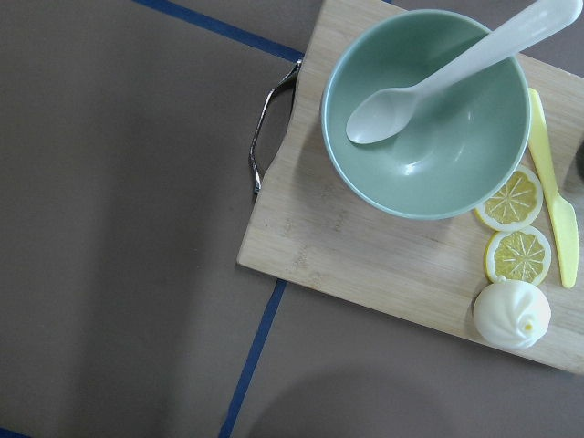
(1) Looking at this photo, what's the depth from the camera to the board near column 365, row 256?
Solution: 0.353 metres
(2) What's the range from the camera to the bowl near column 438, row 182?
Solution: 0.312 metres
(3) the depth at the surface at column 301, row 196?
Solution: 0.345 metres
